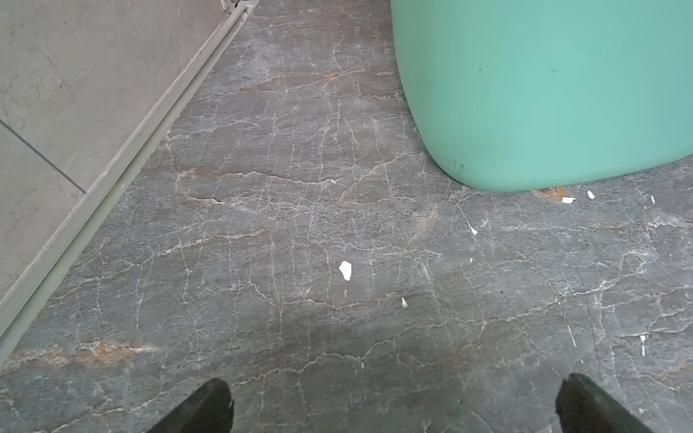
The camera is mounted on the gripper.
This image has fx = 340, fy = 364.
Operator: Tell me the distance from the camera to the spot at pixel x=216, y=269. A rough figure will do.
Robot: In camera coordinates, the spot at pixel x=216, y=269 has a depth of 190 millimeters.
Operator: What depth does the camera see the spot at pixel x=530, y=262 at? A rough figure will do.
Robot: From the lens, the spot at pixel x=530, y=262 is about 161 millimeters away.
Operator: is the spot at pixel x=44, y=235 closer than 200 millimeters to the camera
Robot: No.
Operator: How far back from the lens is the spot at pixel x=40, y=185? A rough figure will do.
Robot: The range from the camera to the spot at pixel x=40, y=185 is 274 millimeters.
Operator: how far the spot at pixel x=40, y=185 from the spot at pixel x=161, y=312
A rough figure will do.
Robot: A straight line from the spot at pixel x=40, y=185 to the spot at pixel x=161, y=312 would be 168 millimeters long.
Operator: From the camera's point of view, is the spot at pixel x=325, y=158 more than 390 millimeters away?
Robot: No.
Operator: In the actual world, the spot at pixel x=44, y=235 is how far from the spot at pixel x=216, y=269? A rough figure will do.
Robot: The spot at pixel x=216, y=269 lies at a distance from the spot at pixel x=44, y=235 of about 173 millimeters.
